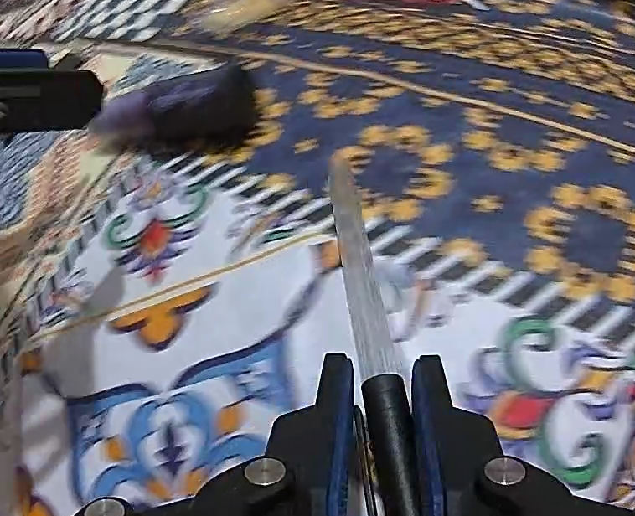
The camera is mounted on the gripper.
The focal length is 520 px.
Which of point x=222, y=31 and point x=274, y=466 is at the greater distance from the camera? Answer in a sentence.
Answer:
Of point x=222, y=31 and point x=274, y=466, the more remote from the camera is point x=222, y=31.
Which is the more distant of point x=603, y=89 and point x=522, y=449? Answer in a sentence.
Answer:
Of point x=603, y=89 and point x=522, y=449, the camera is farther from point x=603, y=89.
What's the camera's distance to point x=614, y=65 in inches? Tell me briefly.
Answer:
Point x=614, y=65 sits 6.7 in from the camera.
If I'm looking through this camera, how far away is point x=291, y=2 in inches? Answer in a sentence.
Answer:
As far as I can tell, point x=291, y=2 is 9.5 in from the camera.
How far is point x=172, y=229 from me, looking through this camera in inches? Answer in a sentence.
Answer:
From the viewpoint of this photo, point x=172, y=229 is 7.5 in away.
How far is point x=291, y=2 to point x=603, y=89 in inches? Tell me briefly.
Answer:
The distance of point x=291, y=2 from point x=603, y=89 is about 6.2 in.
